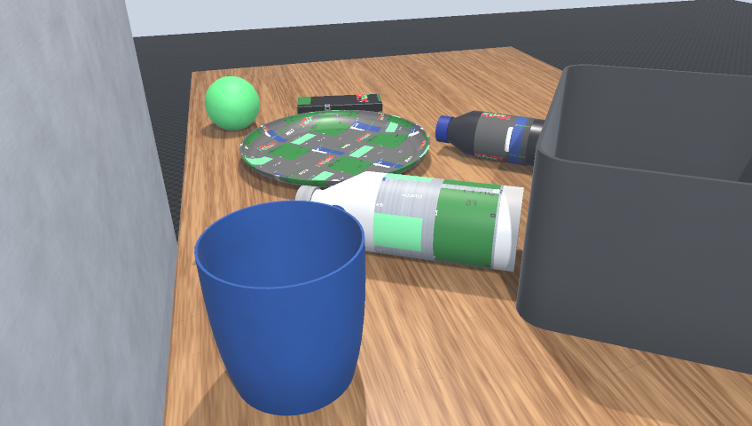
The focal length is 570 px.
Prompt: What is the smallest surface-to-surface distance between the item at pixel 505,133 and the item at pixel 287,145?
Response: 7 millimetres

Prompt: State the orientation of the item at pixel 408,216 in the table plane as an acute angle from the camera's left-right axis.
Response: 16 deg

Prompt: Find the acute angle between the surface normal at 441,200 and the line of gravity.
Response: 33 deg

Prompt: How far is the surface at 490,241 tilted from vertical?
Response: 9 deg

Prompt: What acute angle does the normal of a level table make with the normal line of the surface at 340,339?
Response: 86 deg

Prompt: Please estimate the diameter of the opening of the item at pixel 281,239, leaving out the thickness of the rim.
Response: 88 millimetres

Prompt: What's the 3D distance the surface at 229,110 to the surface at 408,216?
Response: 353 millimetres

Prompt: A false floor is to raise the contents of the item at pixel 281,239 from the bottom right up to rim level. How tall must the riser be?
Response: 86 millimetres

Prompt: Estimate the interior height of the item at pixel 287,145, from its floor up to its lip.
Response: 16 millimetres

